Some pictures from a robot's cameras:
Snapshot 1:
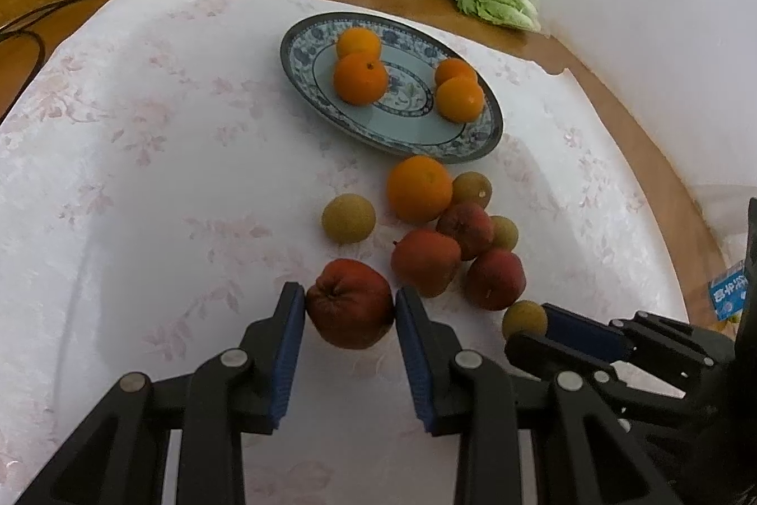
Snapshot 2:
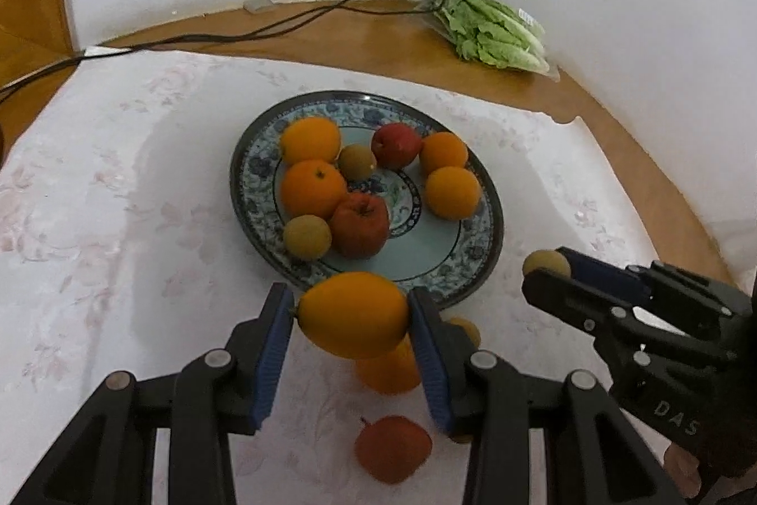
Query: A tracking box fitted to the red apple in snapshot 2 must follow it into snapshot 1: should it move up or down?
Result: Down.
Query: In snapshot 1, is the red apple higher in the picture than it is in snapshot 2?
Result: No.
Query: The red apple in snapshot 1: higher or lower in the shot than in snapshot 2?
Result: Lower.
